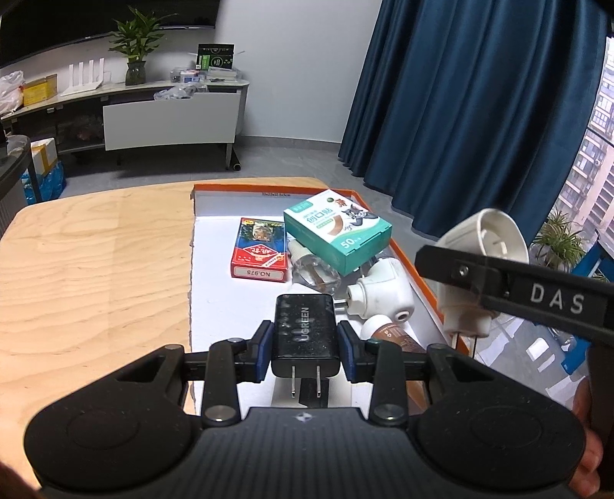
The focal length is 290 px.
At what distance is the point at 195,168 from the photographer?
50.73 inches

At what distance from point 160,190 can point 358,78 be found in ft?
5.196

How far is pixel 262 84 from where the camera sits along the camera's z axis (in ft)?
4.564

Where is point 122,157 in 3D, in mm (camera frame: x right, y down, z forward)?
(-999, -569, 1259)

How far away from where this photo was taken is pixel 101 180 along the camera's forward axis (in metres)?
1.071

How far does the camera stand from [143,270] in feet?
0.904

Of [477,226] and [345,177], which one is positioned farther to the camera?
[345,177]

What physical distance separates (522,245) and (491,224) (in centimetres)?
2.9

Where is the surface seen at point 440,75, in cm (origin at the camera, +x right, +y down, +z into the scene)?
(58.6, -81.0, 95.1)

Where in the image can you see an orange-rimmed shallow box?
[409, 268]

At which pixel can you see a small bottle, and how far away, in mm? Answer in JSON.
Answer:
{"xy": [388, 330], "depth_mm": 238}

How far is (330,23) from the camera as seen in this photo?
119.0cm

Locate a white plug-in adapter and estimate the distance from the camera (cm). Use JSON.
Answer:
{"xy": [384, 296], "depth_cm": 26.2}

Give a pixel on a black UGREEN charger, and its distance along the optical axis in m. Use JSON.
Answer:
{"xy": [305, 330], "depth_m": 0.138}

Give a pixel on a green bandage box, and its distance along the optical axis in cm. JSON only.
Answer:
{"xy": [338, 230], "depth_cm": 28.5}

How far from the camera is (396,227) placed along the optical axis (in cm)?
122.9

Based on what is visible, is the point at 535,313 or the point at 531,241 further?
the point at 531,241

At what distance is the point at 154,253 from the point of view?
299 mm

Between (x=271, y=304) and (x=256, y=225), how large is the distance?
11.0 centimetres

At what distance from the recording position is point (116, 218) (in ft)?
1.077

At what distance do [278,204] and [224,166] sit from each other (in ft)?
3.676

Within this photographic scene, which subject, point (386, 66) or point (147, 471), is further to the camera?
point (386, 66)

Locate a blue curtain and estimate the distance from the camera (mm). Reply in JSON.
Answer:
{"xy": [480, 108], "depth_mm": 820}
